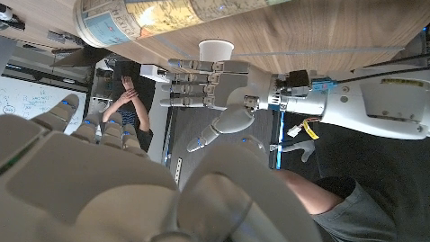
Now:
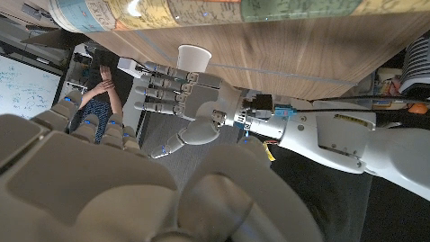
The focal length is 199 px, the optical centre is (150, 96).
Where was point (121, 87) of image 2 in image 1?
[145, 94]
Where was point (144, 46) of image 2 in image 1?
[164, 49]
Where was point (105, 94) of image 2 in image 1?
[130, 103]
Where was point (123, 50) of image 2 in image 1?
[144, 57]
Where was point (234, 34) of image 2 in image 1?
[255, 20]
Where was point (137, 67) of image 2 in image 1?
[159, 72]
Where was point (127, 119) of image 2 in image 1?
[154, 124]
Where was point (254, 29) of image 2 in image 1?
[276, 11]
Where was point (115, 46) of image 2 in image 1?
[136, 54]
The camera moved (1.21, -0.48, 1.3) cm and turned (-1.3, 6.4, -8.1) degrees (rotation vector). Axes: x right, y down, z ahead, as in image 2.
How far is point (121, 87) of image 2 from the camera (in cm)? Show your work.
Same point in image 1: (145, 94)
Lens distortion: small
Without the rotation = (145, 94) rotated by (1.3, -6.4, 8.1) degrees = (123, 87)
Disparity in x = 123 − 121 = 2 px, too small to triangulate
Depth ≈ 176.8 cm
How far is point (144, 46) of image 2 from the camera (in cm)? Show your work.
Same point in image 1: (164, 49)
Lens distortion: small
Without the rotation = (164, 49) rotated by (1.3, -6.4, 8.1) degrees = (149, 45)
Disparity in x = 149 − 144 = 5 px, too small to triangulate
Depth ≈ 59.1 cm
